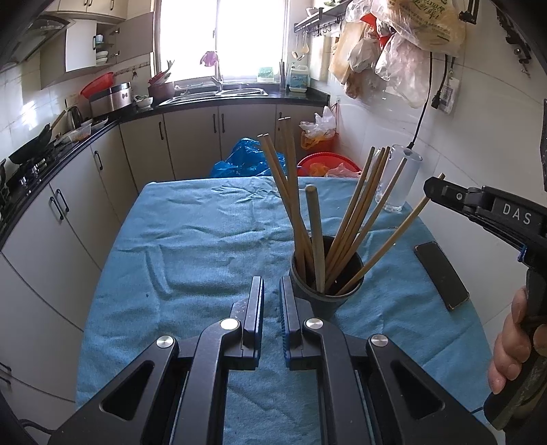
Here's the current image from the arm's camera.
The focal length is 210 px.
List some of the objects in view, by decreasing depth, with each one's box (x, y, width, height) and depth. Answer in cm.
stainless steel sink: [217, 88, 51, 9], 129.6 cm
white plastic bag: [299, 106, 37, 33], 105.0 cm
white plastic bag: [325, 163, 35, 16], 88.2 cm
blue plastic bag: [210, 138, 76, 40], 83.5 cm
clear glass pitcher: [375, 145, 48, 68], 45.8 cm
black smartphone: [414, 241, 55, 70], 32.7 cm
wooden chopstick: [325, 158, 82, 131], 22.9 cm
wooden chopstick: [325, 147, 50, 117], 22.7 cm
wooden chopstick: [326, 148, 63, 128], 22.1 cm
black cup: [289, 236, 75, 84], 20.7 cm
wooden chopstick: [278, 117, 29, 165], 17.7 cm
wooden chopstick: [336, 173, 109, 122], 17.7 cm

